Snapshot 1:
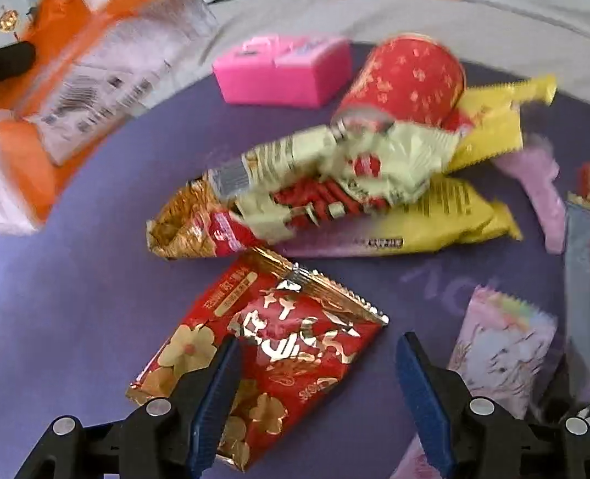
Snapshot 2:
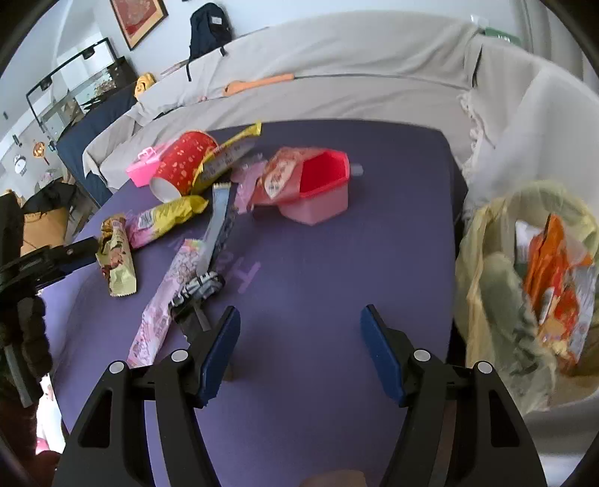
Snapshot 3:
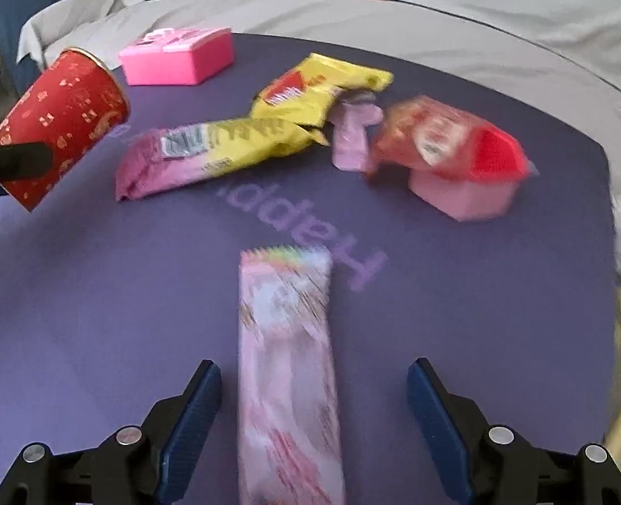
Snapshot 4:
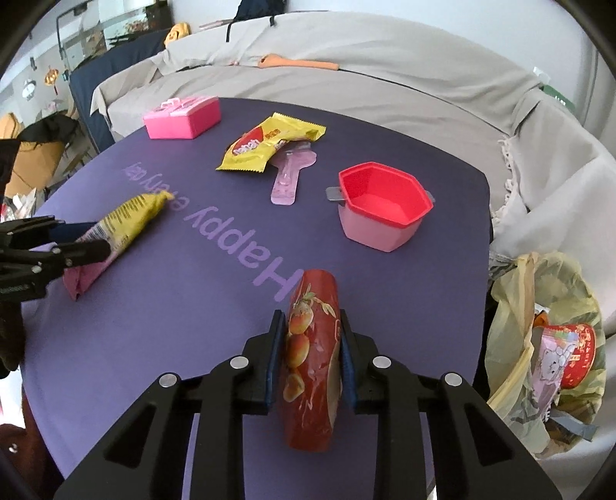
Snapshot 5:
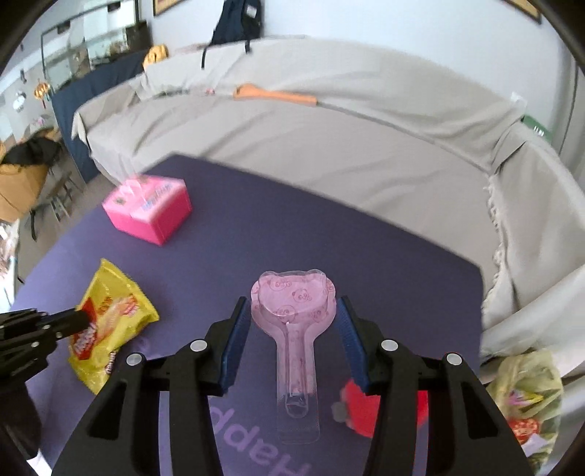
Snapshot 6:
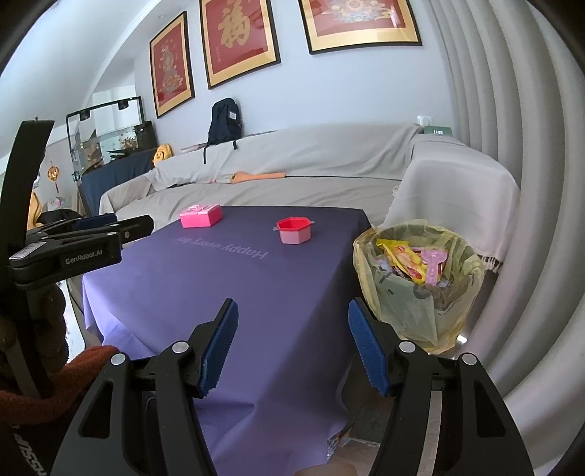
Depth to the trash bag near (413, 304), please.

284 millimeters

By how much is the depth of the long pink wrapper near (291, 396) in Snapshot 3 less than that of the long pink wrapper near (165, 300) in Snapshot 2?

37 millimeters

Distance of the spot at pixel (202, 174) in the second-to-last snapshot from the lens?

342 millimeters

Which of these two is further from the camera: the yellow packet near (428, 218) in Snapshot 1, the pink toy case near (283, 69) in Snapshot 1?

The pink toy case

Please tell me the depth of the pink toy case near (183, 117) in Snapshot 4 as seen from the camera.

247 millimeters

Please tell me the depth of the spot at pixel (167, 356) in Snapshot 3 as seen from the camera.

129 millimeters

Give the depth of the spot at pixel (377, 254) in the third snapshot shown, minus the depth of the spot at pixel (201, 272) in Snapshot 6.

-217 millimeters

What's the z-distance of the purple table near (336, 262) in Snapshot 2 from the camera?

154 millimeters

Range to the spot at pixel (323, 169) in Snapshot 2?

183 millimeters

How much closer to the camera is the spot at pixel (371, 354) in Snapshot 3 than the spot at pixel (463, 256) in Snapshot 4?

37 millimeters

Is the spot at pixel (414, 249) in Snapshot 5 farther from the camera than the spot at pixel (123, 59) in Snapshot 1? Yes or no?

Yes

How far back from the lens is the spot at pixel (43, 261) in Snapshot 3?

164 millimeters

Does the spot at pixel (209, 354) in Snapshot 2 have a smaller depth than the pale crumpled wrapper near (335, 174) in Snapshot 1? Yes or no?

Yes

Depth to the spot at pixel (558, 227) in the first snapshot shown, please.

136 millimeters

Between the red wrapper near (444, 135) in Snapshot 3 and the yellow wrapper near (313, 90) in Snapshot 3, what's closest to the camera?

The red wrapper

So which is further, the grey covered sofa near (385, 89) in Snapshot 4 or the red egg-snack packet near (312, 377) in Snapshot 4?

The grey covered sofa

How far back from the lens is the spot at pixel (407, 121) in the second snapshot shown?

345 millimeters

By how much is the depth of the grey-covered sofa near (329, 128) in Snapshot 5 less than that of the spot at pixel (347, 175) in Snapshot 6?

560 millimeters

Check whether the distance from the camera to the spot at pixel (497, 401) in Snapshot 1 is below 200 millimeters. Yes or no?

Yes

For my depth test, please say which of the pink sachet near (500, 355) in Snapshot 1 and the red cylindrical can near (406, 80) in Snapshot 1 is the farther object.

The red cylindrical can

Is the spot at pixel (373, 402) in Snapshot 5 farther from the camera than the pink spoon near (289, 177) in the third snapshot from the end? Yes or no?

No

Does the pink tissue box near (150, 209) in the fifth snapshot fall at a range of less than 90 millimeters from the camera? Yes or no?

No

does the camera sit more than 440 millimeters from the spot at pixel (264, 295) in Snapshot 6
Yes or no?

No

